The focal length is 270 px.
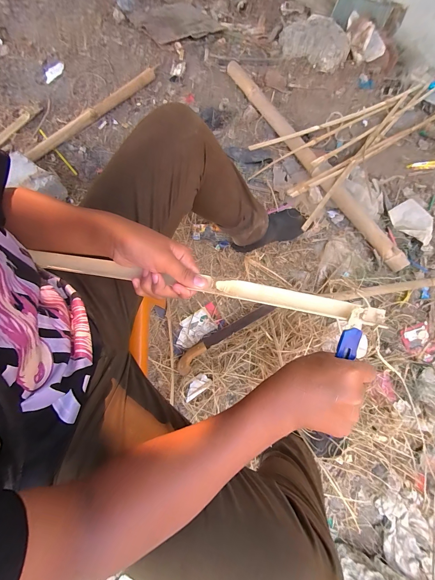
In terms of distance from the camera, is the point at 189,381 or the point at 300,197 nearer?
the point at 189,381

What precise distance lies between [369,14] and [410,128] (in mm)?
548

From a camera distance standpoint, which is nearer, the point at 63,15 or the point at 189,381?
the point at 189,381

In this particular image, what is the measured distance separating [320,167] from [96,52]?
973 millimetres

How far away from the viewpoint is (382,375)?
0.73 metres

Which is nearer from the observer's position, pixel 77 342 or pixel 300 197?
pixel 77 342

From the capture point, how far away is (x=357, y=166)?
36.18 inches

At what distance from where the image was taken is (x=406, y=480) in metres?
0.66

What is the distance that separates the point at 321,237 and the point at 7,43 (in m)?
1.39

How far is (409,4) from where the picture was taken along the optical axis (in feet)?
3.26

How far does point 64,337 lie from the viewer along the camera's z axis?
317 mm

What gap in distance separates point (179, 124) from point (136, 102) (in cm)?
79.4

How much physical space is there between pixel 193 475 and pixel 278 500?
114mm

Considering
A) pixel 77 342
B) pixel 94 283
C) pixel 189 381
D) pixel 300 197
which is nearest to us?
pixel 77 342

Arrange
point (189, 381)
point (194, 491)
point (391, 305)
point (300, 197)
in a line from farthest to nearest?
point (300, 197)
point (391, 305)
point (189, 381)
point (194, 491)

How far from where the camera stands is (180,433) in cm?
28.8

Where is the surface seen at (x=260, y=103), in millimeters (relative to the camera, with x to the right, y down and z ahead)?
(154, -667, 949)

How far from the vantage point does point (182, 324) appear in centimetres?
74.3

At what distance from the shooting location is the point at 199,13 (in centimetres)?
117.4

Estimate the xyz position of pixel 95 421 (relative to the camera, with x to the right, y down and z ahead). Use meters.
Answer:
(-0.157, 0.170, 0.343)

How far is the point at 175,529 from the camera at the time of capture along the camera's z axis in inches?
9.97

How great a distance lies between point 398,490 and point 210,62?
1513 mm

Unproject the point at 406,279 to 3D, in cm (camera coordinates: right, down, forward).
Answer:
(56.6, -3.2, 79.5)
